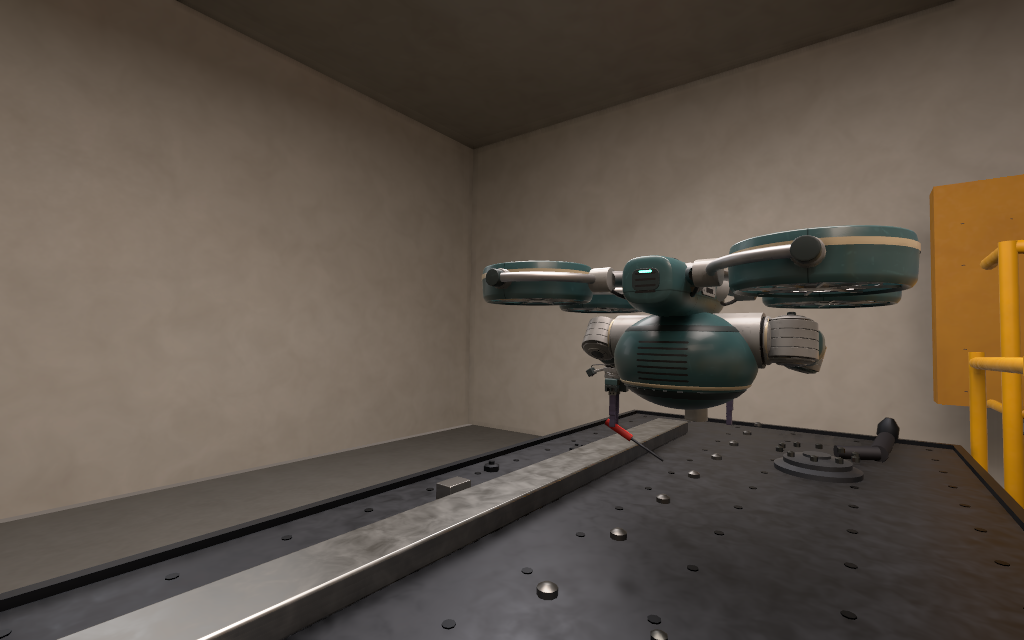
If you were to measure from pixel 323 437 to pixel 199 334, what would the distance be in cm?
170.8

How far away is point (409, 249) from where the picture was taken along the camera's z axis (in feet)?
20.538

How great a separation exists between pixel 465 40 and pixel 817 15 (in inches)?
128.61

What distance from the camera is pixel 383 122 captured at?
5.940m

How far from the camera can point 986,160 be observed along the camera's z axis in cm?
383.9

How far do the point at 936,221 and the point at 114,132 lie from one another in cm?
643.6

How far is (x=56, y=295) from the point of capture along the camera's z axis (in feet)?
11.498

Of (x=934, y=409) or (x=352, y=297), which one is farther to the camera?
(x=352, y=297)

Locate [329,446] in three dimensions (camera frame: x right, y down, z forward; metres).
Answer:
(-2.082, 1.443, 5.287)

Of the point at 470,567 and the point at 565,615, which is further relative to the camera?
the point at 470,567

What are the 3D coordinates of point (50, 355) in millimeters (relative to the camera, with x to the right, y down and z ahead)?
(-3460, 266, 3475)

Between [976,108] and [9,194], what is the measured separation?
756.4 cm

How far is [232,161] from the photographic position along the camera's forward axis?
450.1cm

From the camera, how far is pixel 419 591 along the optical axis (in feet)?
2.866

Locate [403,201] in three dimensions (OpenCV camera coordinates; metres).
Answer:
(-1.448, -1.582, 6.187)

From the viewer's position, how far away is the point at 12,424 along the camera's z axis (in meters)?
3.316

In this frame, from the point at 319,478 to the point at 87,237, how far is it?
8.895ft

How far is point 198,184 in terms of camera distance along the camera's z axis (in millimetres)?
4267

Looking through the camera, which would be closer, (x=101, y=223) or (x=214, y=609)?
(x=214, y=609)

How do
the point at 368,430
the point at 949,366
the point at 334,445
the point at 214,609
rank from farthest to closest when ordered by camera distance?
1. the point at 368,430
2. the point at 334,445
3. the point at 949,366
4. the point at 214,609

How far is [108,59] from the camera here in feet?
12.348

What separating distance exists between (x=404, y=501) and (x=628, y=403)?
182.09 inches

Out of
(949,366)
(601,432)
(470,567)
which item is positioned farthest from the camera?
(949,366)
